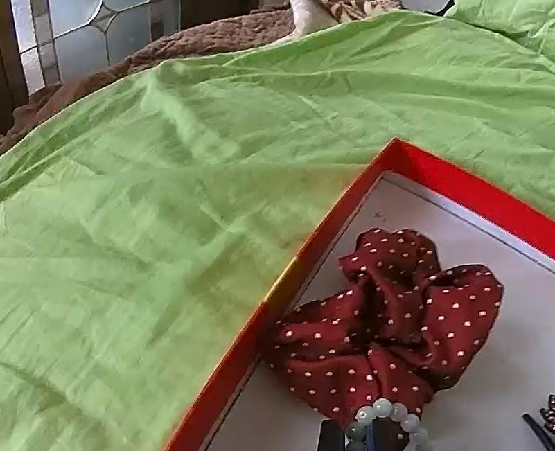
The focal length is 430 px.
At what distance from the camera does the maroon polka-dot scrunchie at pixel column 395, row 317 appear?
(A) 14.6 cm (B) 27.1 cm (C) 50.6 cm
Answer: (A)
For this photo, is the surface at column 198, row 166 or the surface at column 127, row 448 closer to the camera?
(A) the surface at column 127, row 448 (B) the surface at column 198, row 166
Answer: (A)
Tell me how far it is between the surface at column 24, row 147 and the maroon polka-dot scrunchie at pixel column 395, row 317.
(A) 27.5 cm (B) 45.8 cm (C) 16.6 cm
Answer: (A)
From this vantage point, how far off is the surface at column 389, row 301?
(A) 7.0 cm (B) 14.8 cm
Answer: (B)
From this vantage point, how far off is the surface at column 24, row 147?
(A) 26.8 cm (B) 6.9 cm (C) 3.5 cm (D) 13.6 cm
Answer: (A)
